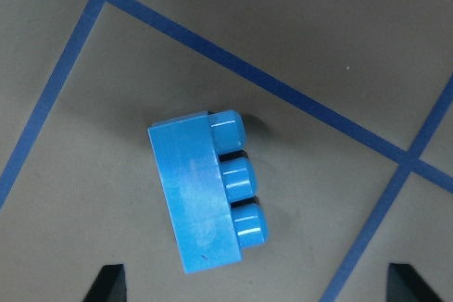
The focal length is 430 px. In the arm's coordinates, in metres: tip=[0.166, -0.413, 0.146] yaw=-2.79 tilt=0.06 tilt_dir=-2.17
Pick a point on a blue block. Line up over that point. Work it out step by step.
Blue block: pixel (201, 184)
Where the gripper would land: (239, 198)
Error right in the image ≈ -0.023 m
Error up in the image ≈ 0.010 m
Image right, in the arm's axes = (cos(yaw), sin(yaw)) = (cos(-2.79), sin(-2.79)) = (-0.939, -0.344)
Image up, in the arm's axes = (-sin(yaw), cos(yaw)) = (0.344, -0.939)
Move = error right · image right + error up · image up = -0.023 · (-0.939, -0.344) + 0.010 · (0.344, -0.939) = (0.025, -0.001) m
Goal = tip + move = (0.166, -0.413) + (0.025, -0.001) = (0.191, -0.414) m
Length of the move = √(0.025² + (-0.001)²) = 0.025 m
Already lined up (within 0.02 m)? 0.025 ≥ 0.02, so no
